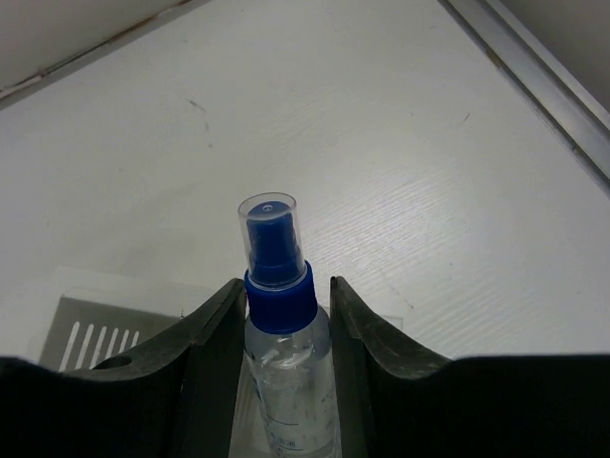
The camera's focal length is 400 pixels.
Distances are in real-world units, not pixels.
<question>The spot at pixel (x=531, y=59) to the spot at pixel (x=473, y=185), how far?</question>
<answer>14.4 centimeters</answer>
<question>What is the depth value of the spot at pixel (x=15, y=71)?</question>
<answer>44.8 centimeters</answer>
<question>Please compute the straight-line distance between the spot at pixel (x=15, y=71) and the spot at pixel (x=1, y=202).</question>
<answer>16.3 centimeters</answer>
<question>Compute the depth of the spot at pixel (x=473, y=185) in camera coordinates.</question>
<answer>32.7 centimeters</answer>
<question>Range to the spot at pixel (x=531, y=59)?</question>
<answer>36.5 centimeters</answer>
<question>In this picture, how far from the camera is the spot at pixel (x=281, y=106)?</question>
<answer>38.0 centimeters</answer>
